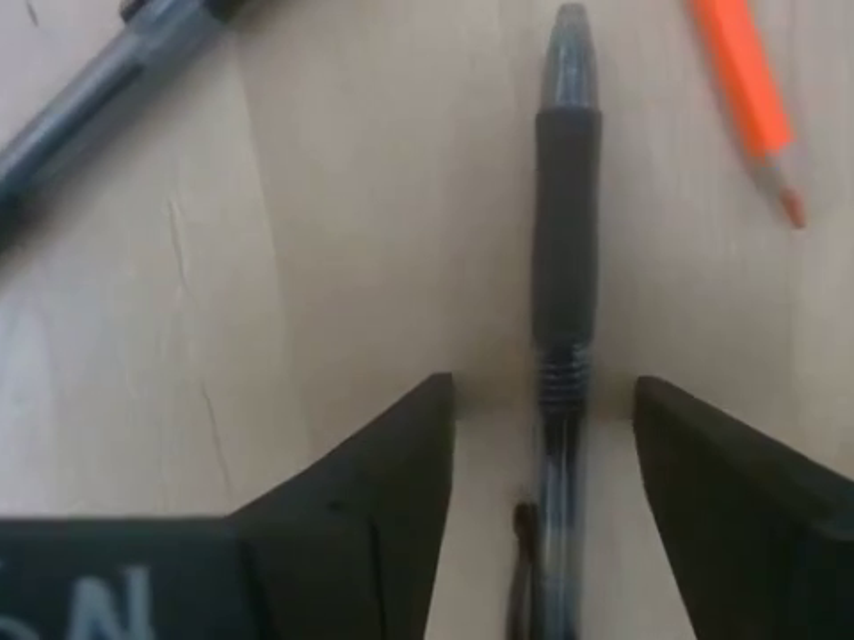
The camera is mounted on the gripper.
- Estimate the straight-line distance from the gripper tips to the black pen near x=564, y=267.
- Around 29 millimetres to the black pen near x=564, y=267.
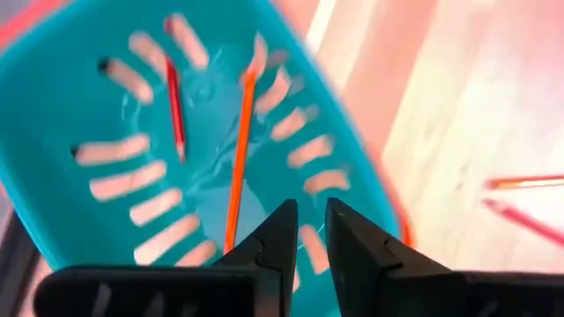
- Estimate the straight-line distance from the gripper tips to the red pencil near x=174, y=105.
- Around 165 millimetres to the red pencil near x=174, y=105.
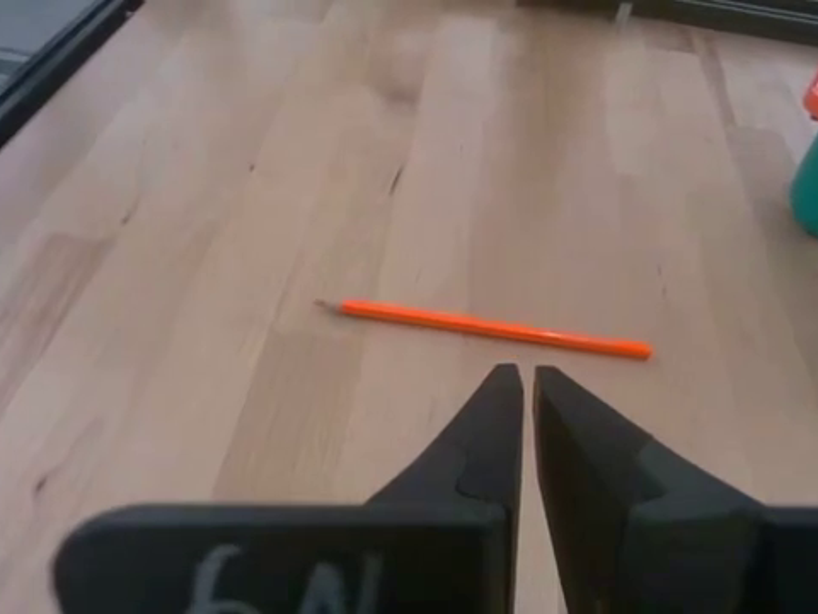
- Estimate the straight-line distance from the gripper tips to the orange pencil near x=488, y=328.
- Around 176 millimetres to the orange pencil near x=488, y=328.
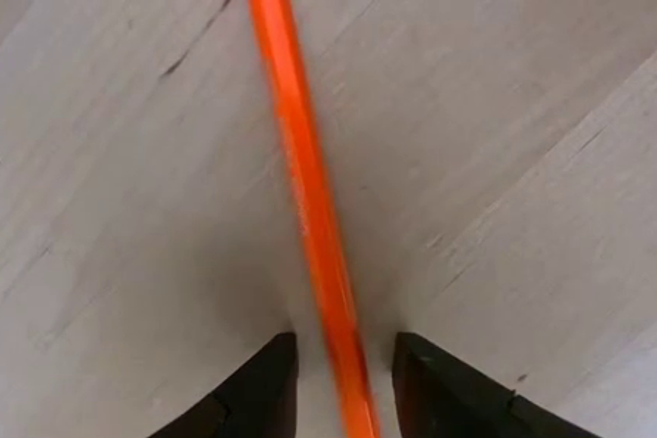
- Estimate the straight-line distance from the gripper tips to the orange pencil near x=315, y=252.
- Around 32 millimetres to the orange pencil near x=315, y=252.
